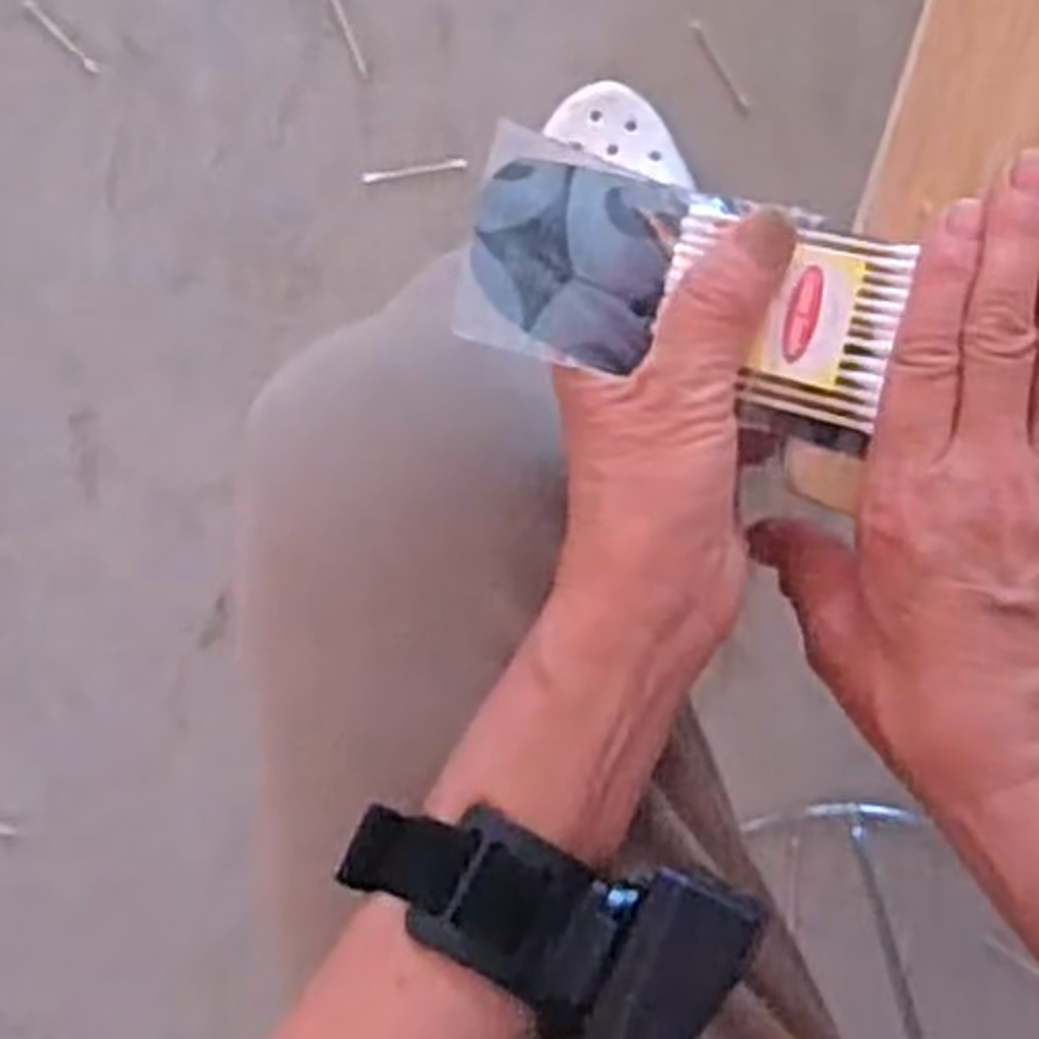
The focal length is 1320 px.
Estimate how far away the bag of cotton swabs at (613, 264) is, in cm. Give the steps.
Edge pixels: (471, 229), (890, 358)
True span ≈ 12.7 cm
Span in the image = √((890 - 471)² + (358 - 229)²) = 438 px
Distance = focal length × true span / span in the image = 1320 × 12.7 / 438 = 38.3 cm
